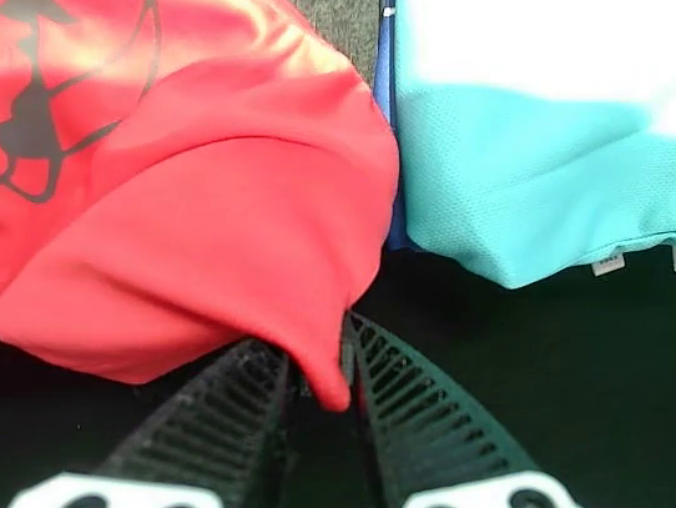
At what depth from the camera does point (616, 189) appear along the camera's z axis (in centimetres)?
20.7

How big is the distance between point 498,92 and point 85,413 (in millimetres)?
233

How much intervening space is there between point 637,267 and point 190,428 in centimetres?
25.5

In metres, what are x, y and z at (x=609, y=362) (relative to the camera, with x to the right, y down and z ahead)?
(0.137, 0.055, 0.288)

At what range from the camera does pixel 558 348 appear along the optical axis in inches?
11.24

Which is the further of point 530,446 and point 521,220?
point 530,446

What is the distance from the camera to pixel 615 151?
0.20m

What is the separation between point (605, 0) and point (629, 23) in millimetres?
12

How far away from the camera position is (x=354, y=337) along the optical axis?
0.418 ft

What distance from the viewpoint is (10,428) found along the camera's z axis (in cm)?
27.3

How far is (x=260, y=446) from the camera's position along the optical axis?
93mm

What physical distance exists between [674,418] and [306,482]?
0.19m

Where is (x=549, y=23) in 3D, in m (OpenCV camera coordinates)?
(0.074, -0.080, 0.194)

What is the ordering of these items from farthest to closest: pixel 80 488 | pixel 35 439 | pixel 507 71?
pixel 35 439 > pixel 507 71 > pixel 80 488

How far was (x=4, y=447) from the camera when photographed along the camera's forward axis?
274 millimetres

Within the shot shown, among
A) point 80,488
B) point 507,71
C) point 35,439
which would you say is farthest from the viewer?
point 35,439

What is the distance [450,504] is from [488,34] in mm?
164

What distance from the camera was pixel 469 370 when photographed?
0.28m

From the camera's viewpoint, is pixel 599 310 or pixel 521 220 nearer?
pixel 521 220

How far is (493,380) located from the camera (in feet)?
0.94

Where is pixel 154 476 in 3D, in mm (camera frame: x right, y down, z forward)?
(-27, 33, 86)

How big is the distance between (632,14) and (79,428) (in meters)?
0.29

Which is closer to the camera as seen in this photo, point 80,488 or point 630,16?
point 80,488
